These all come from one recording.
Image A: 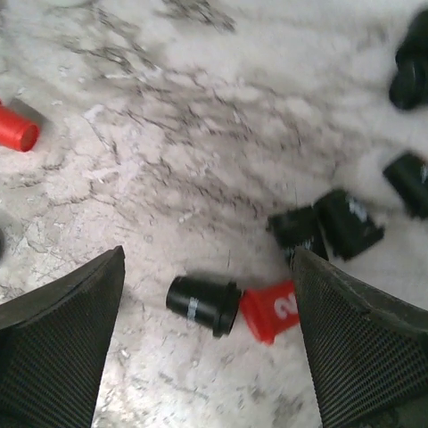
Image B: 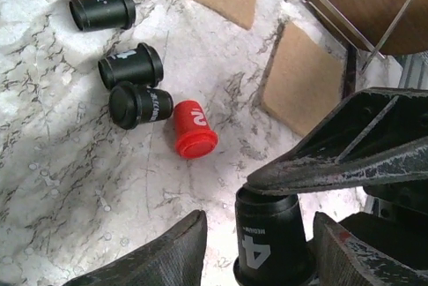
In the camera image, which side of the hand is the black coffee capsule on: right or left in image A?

right

